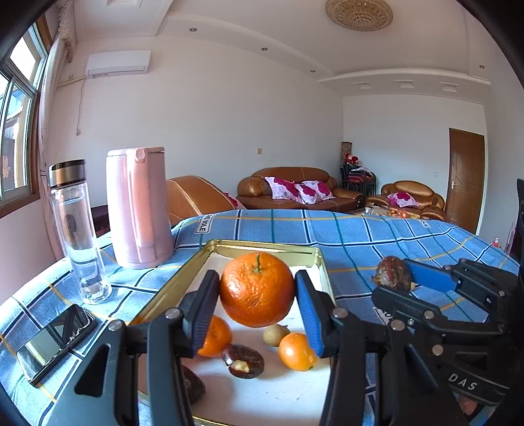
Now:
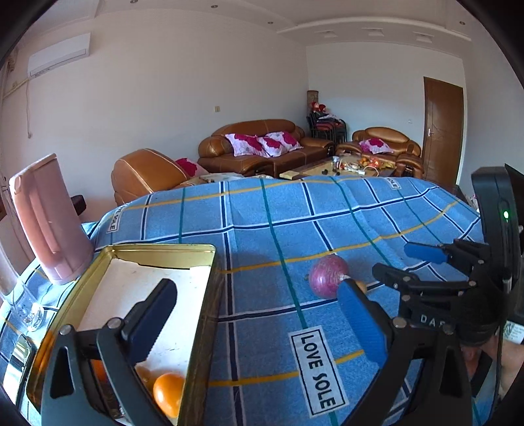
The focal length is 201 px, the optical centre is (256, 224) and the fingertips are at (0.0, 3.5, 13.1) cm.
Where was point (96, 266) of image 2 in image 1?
[201, 255]
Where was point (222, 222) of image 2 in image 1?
[307, 239]
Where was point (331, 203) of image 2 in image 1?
[383, 234]
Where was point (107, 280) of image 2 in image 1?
[207, 268]
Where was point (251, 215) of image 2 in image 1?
[328, 237]
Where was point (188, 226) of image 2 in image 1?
[279, 239]
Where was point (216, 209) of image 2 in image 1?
[301, 229]
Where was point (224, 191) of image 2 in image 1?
[306, 217]
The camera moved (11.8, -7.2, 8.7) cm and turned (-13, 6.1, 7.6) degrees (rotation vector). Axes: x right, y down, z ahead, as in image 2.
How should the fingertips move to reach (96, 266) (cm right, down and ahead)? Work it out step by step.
Match in image 1: (201, 255)
Lens distortion: too large to triangulate
Estimated depth ≈ 22.3 cm
Right of the camera ≈ -23.8 cm
Down from the camera ≈ 6.4 cm
Offset = (right, down, depth) − fingertips = (-23.8, 6.4, 22.3) − (0.0, 3.5, 13.1) = (-23.8, 2.9, 9.2) cm
Would closing now pinch that exact spot? no
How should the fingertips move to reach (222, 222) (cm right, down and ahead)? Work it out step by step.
Match in image 1: (307, 239)
Lens distortion: small
With the camera's turn undone = (307, 239) rotated by (13, -6.1, -7.6) degrees = (284, 188)
Shift in x = 284 − 222 = 62 px
Pixels from centre = 284 − 256 = 28 px
Depth = (focal length × move right − pixels from centre × move ahead) ÷ shift = (201 × 11.8 − 28 × 8.7) ÷ 62 = (2371.8 − 243.6) ÷ 62 = 2128.2 ÷ 62 = 34.3 cm
Right of the camera = (x − centre x) × depth ÷ focal length = (222 − 256) × 34.3 ÷ 201 = -5.8 cm
Down from the camera = (y − centre y) × depth ÷ focal length = (222 − 224) × 34.3 ÷ 201 = -0.3 cm
Offset = (right, down, depth) − fingertips = (-5.8, -0.3, 34.3) − (0.0, 3.5, 13.1) = (-5.8, -3.8, 21.2) cm
Would closing now pinch that exact spot? no
